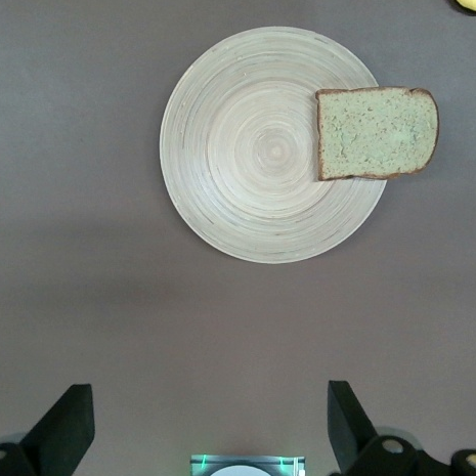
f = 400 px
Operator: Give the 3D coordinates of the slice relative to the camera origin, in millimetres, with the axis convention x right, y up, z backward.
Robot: (171, 132, -489)
